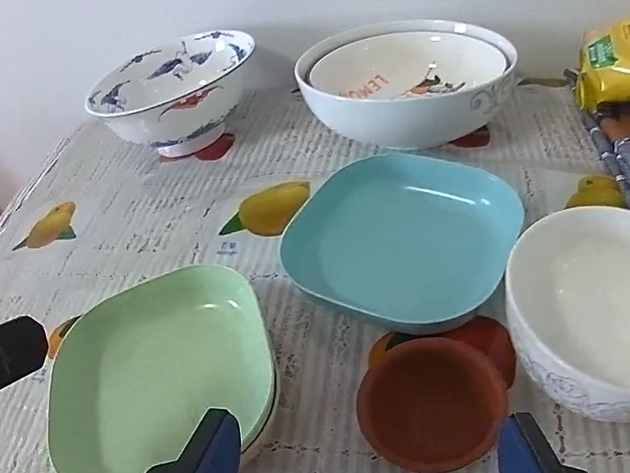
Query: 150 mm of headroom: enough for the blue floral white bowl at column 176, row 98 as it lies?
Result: yes
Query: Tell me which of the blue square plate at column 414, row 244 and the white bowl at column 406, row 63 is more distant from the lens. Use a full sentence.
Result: In this photo, of the blue square plate at column 414, row 244 and the white bowl at column 406, row 63, the more distant one is the white bowl.
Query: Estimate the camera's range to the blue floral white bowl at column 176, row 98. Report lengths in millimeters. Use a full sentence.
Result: The camera sees the blue floral white bowl at column 176, row 98 at a depth of 379 mm.
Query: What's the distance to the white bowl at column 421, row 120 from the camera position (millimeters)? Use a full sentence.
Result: The estimated depth of the white bowl at column 421, row 120 from the camera is 364 mm.
